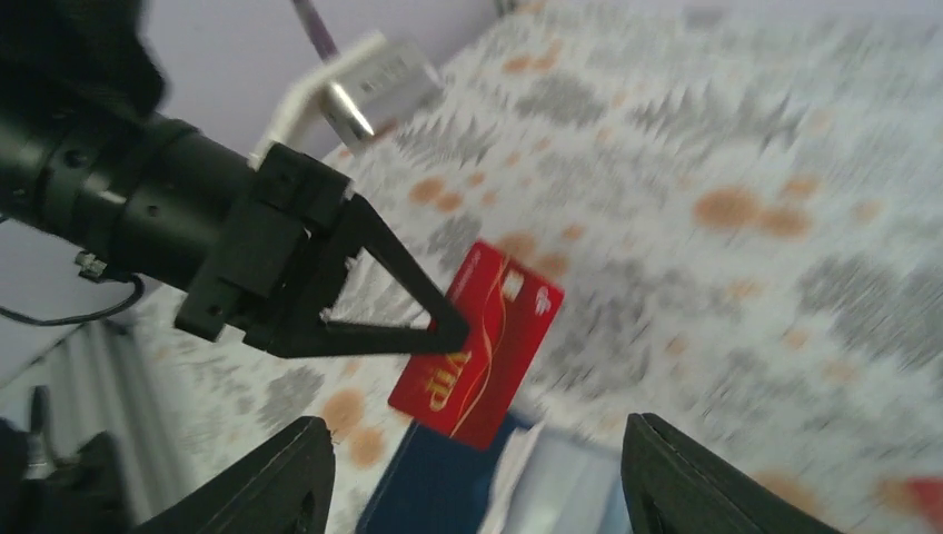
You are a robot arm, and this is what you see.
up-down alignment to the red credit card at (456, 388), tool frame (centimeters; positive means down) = 6.8
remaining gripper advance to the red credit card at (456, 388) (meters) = 0.099
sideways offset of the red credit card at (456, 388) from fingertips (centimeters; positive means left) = 1.2
